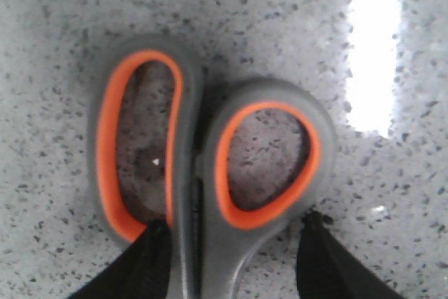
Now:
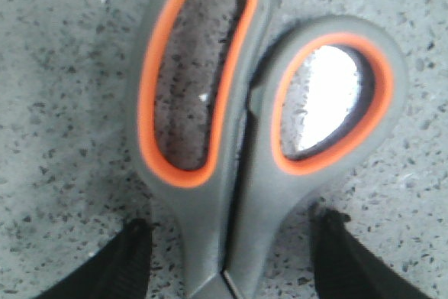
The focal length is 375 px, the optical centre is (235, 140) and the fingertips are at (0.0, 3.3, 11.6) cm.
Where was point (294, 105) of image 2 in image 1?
[239, 158]
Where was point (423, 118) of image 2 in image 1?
[362, 155]
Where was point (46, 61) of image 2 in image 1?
[21, 150]
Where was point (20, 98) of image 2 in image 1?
[7, 182]
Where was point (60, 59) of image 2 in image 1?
[32, 146]
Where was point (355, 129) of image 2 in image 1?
[296, 180]
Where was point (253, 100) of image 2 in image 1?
[196, 167]
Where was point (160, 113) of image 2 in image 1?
[122, 180]
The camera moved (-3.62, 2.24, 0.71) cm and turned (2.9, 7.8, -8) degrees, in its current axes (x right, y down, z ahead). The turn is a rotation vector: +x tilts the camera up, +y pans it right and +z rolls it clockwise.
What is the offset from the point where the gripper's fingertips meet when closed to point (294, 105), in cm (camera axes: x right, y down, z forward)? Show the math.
In image 1: (239, 158)
Lens distortion: small
With the camera's turn undone = (239, 158) rotated by (-2.9, -7.8, 8) degrees = (184, 174)
Disparity in x = 184 - 294 = -110 px
Pixels from centre = 184 - 235 = -51 px
Depth = (focal length * move right - pixels from centre * move ahead) / disparity = (375 * (-3.62) - (-51) * 0.71) / (-110) = (-1357.5 - (-36.21)) / (-110) = -1321.29 / (-110) = 12.0 cm
Right of the camera = (x - centre x) * depth / focal length = (294 - 235) * 12.0 / 375 = 1.9 cm
Down from the camera = (y - centre y) * depth / focal length = (105 - 140) * 12.0 / 375 = -1.1 cm
From the fingertips = (right, down, depth) - fingertips = (1.9, -1.1, 12.0) - (0.0, 3.3, 11.6) = (1.9, -4.4, 0.4) cm
Would the fingertips close on that exact spot? no
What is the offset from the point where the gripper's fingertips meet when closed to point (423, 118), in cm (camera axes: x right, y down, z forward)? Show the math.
In image 1: (362, 155)
Lens distortion: small
With the camera's turn undone = (362, 155) rotated by (-2.9, -7.8, 8) degrees = (303, 187)
Disparity in x = 303 - 423 = -120 px
Pixels from centre = 303 - 235 = 68 px
Depth = (focal length * move right - pixels from centre * move ahead) / disparity = (375 * (-3.62) - 68 * 0.71) / (-120) = (-1357.5 - 48.28) / (-120) = -1405.78 / (-120) = 11.7 cm
Right of the camera = (x - centre x) * depth / focal length = (423 - 235) * 11.7 / 375 = 5.9 cm
Down from the camera = (y - centre y) * depth / focal length = (118 - 140) * 11.7 / 375 = -0.7 cm
From the fingertips = (right, down, depth) - fingertips = (5.9, -0.7, 11.7) - (0.0, 3.3, 11.6) = (5.9, -4.0, 0.1) cm
Would the fingertips close on that exact spot? no
